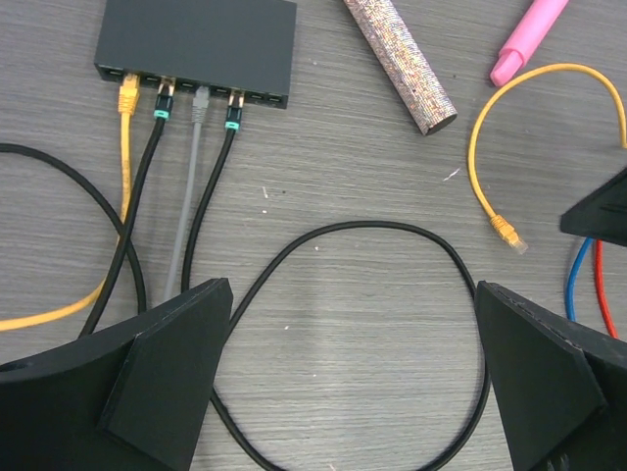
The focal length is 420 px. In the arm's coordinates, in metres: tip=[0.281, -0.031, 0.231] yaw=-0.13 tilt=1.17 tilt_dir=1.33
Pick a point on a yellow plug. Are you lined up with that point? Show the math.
Yellow plug: pixel (505, 230)
Going straight down, the gripper lands at: (289, 328)
Error right in the picture ≈ 0.203 m
Error up in the picture ≈ 0.096 m
Picture right, in the arm's axes = (cos(yaw), sin(yaw)) = (cos(-0.13), sin(-0.13)) = (0.992, -0.130)
Picture up, in the arm's axes = (-sin(yaw), cos(yaw)) = (0.130, 0.992)
Move = error right * picture right + error up * picture up = 0.203 * (0.992, -0.130) + 0.096 * (0.130, 0.992) = (0.214, 0.069) m
Goal = tip + move = (0.281, -0.031) + (0.214, 0.069) = (0.495, 0.038) m
Length of the move = sqrt(0.214^2 + 0.069^2) = 0.225 m
Lined up (within 0.02 m)? 0.225 >= 0.02, so no
